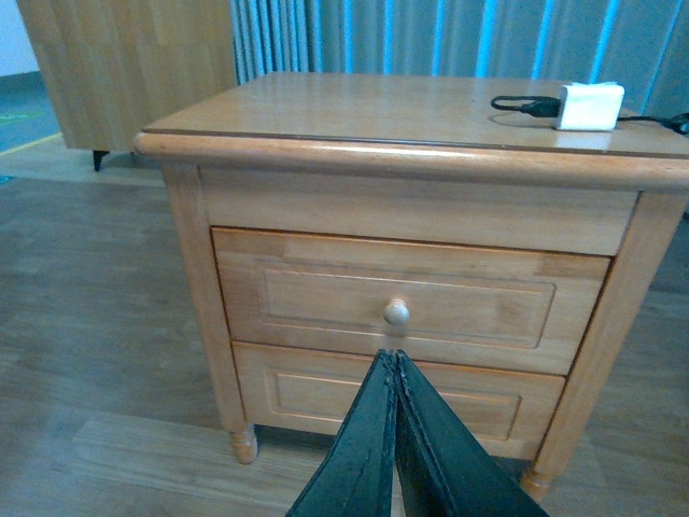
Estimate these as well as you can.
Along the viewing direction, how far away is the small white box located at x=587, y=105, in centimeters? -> 36.4
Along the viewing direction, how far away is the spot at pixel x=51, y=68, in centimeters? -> 149.9
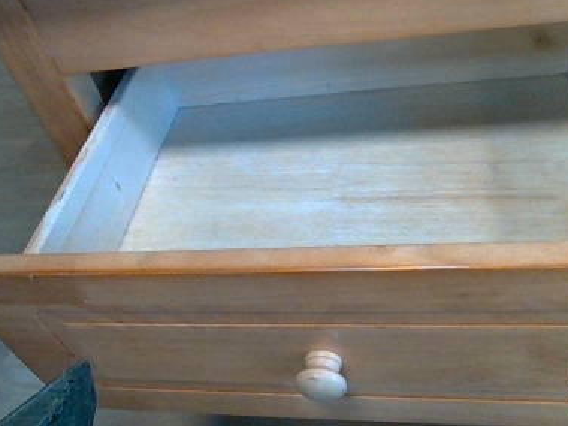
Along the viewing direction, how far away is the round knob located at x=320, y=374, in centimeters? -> 28.5
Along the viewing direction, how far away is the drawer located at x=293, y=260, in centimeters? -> 25.2
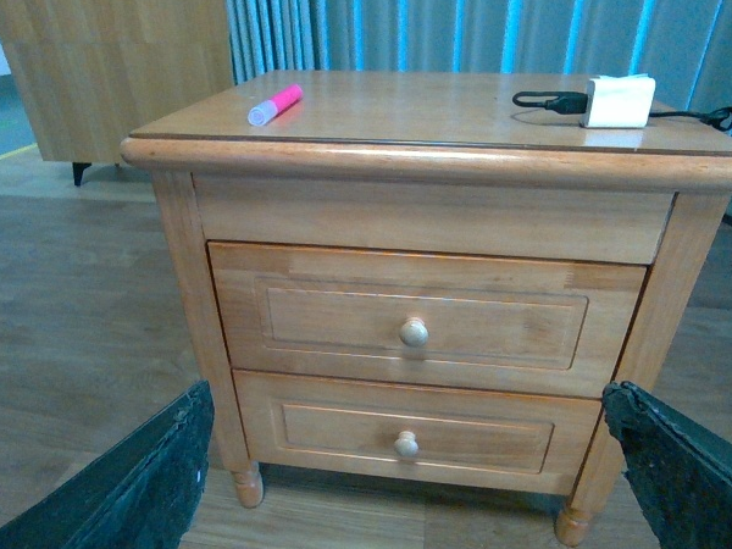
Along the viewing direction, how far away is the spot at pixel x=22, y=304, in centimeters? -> 109.3
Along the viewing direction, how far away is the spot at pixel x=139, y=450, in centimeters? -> 7.7
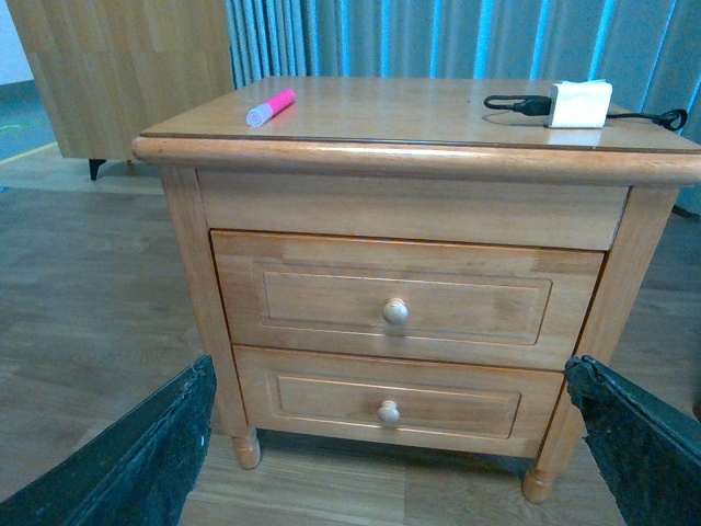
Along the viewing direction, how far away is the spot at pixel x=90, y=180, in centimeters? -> 176.9
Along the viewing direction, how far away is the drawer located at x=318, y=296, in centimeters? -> 45.2
